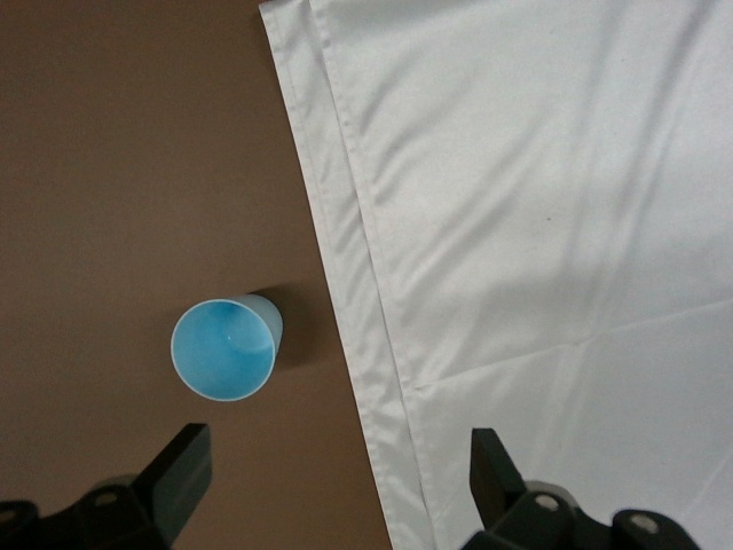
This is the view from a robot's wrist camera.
The gap from the gripper tips to the cloth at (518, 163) is around 306 mm.
The axial distance from the jaws to the blue cup is 236 mm.
